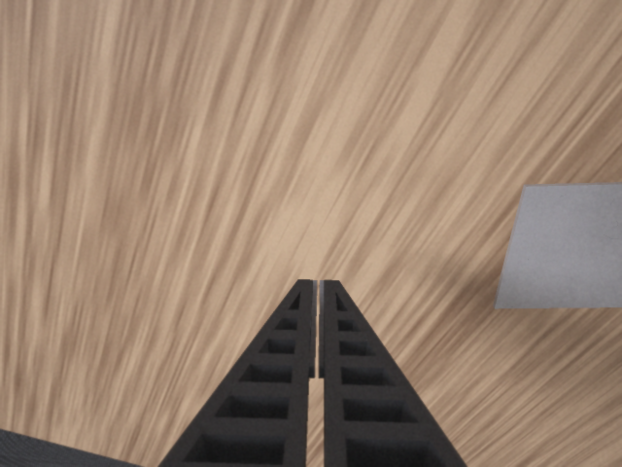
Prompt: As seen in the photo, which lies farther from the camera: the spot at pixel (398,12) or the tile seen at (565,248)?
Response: The tile seen at (565,248).

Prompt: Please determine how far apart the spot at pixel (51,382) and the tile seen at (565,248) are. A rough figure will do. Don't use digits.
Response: Twenty-nine centimetres.

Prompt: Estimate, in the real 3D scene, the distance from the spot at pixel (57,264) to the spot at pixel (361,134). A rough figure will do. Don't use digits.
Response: Sixteen centimetres.

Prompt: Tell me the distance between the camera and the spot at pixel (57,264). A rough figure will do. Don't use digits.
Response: Nineteen centimetres.

